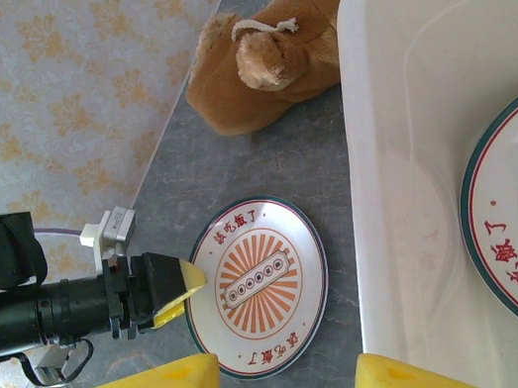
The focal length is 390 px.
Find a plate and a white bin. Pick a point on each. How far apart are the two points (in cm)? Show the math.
Plate: at (256, 316), depth ≈ 38.4 cm
White bin: at (434, 63), depth ≈ 22.3 cm
Difference in the image plane ≈ 21.7 cm
Depth difference = 38.4 - 22.3 = 16.1 cm
Distance = sqrt(difference in the image plane^2 + depth difference^2) = sqrt(21.7^2 + 16.1^2) = 27.0 cm
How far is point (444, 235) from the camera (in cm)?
23.1
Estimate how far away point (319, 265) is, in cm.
35.6
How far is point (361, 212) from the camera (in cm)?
15.2
